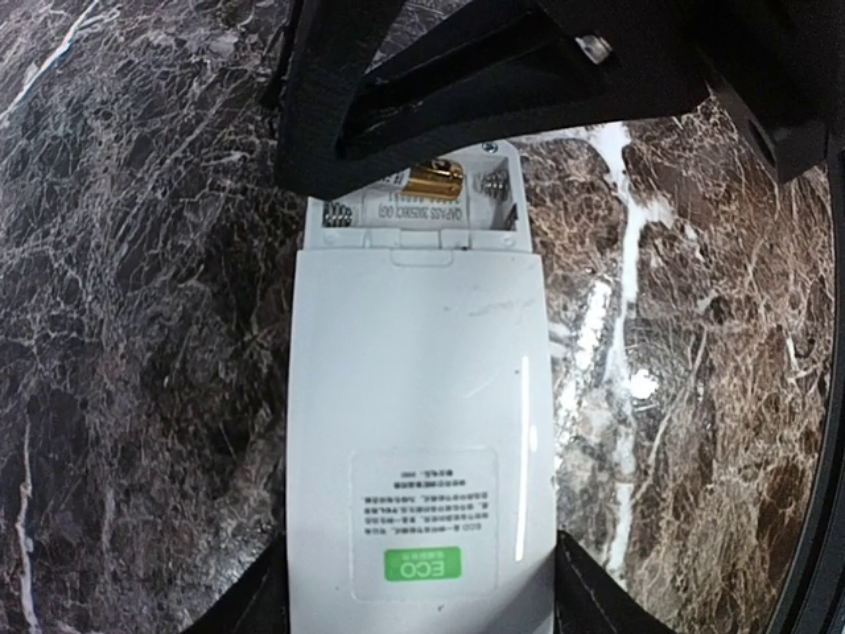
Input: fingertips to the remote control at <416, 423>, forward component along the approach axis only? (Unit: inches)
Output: ~0.3 inches.
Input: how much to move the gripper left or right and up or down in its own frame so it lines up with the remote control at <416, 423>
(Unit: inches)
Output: Left: 0.1 inches / up: 1.3 inches.
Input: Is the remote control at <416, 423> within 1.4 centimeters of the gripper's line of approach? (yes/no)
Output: No.
